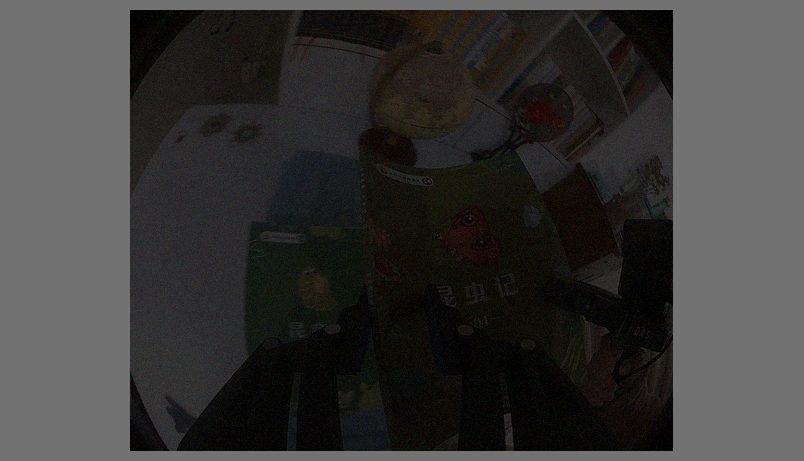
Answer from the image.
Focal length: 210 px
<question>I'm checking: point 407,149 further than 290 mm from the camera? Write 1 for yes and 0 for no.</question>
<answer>1</answer>
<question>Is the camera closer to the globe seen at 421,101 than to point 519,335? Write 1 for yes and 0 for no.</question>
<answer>0</answer>
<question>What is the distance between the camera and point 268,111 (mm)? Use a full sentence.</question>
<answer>From the viewpoint of this photo, point 268,111 is 360 mm away.</answer>
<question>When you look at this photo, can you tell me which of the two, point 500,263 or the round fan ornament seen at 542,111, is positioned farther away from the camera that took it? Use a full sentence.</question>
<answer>Of point 500,263 and the round fan ornament seen at 542,111, the one farther from the camera is the round fan ornament seen at 542,111.</answer>
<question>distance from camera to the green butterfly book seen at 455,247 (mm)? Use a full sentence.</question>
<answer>The camera depth at the green butterfly book seen at 455,247 is 153 mm.</answer>
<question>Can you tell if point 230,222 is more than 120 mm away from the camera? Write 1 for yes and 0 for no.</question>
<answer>1</answer>
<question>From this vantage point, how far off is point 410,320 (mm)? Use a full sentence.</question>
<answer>The distance between the camera and point 410,320 comes out to 117 mm.</answer>
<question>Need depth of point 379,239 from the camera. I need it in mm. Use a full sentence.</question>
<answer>The distance between the lens and point 379,239 is 129 mm.</answer>
